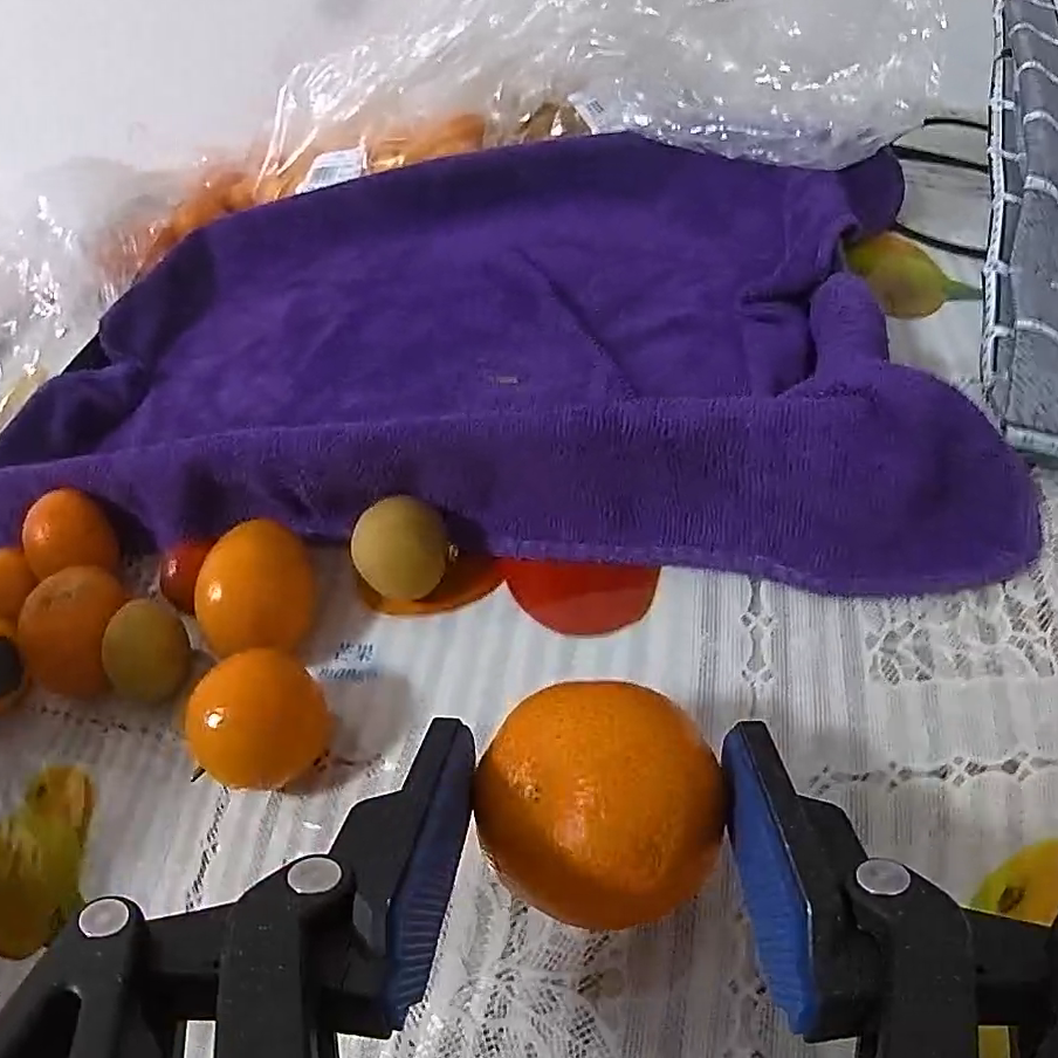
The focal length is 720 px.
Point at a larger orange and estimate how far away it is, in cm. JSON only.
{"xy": [599, 791], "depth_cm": 9.3}
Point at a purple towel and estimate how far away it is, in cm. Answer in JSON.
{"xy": [613, 348], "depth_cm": 22.3}
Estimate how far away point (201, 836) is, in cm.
14.5
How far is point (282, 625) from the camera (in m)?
0.165
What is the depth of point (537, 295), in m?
0.249
